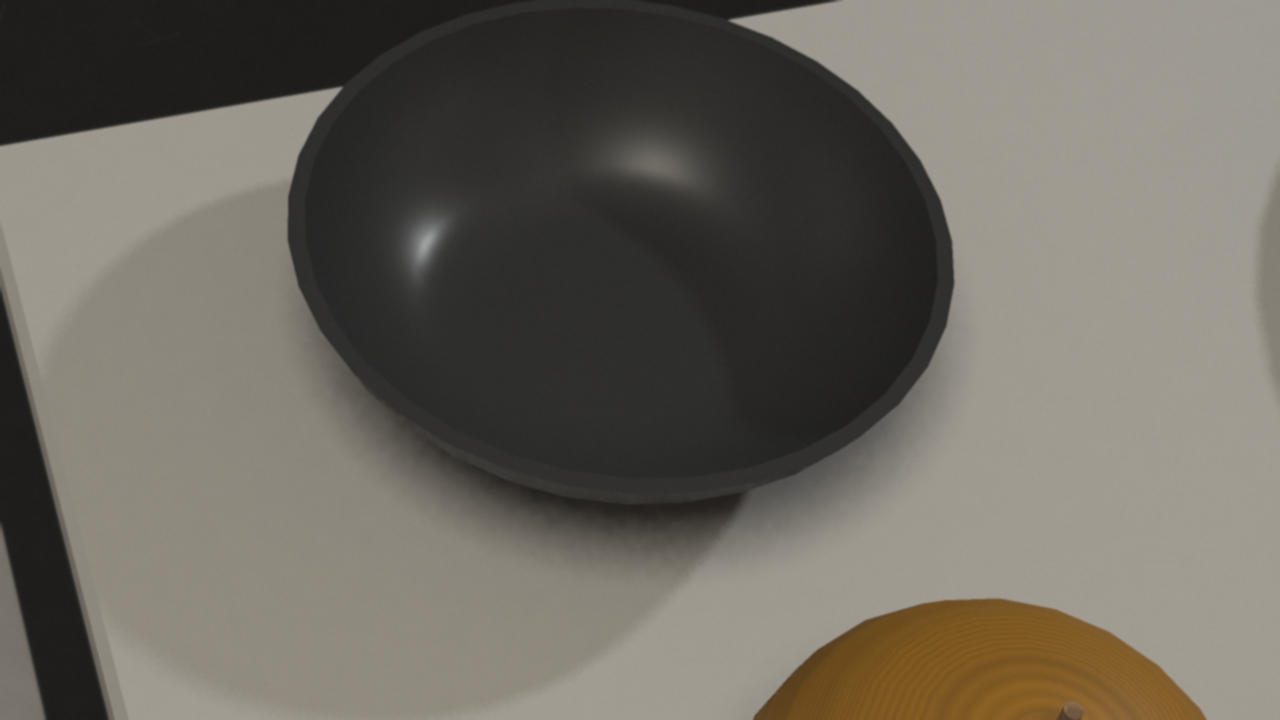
Question: Distance of the bowl at pixel x=620, y=249 from the lens? [meters]
Answer: 0.384 m

Question: How far away does pixel x=1166, y=108 sit from the point where this was shot? [meters]
Answer: 0.435 m

Question: Tell me the distance between the camera and pixel x=693, y=5. [meters]
Answer: 0.598 m

Question: Distance of the bowl at pixel x=620, y=249 relative to pixel x=586, y=317? [meters]
Answer: 0.019 m

